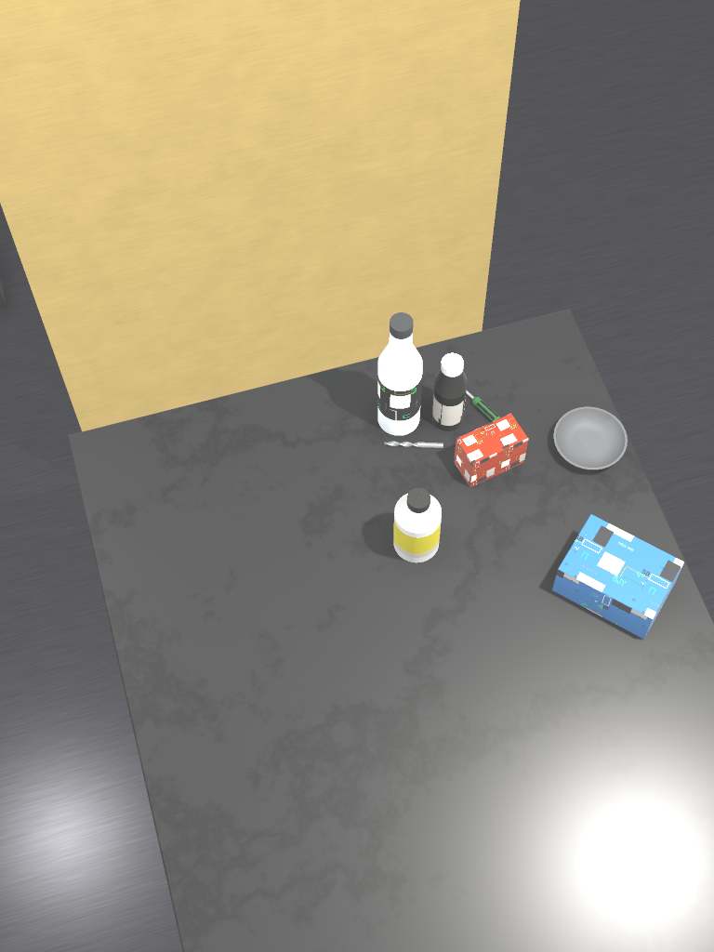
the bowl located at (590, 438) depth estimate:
6 feet
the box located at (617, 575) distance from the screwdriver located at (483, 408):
1 foot
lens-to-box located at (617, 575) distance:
6 feet
